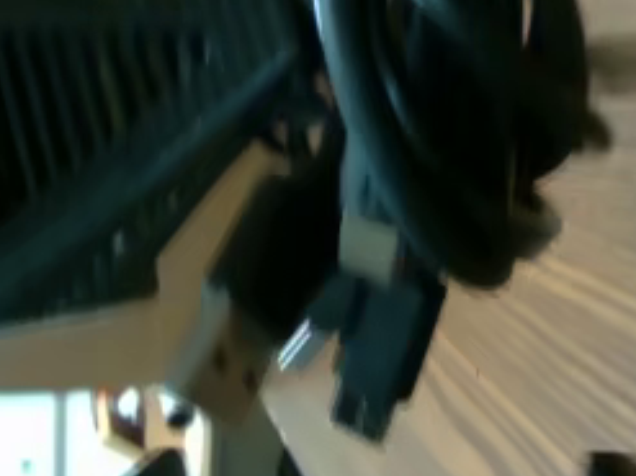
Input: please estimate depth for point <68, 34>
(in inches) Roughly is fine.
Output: It's 5 inches away.
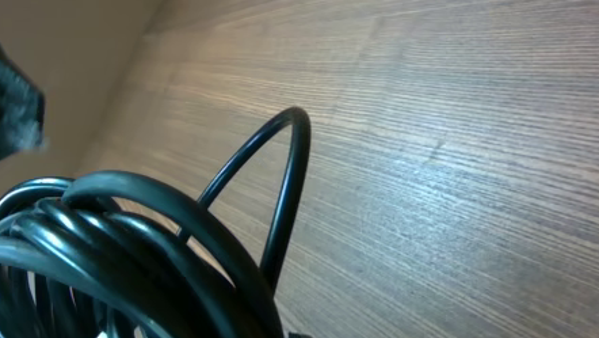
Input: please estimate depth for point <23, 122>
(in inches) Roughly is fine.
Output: It's 5 inches away.
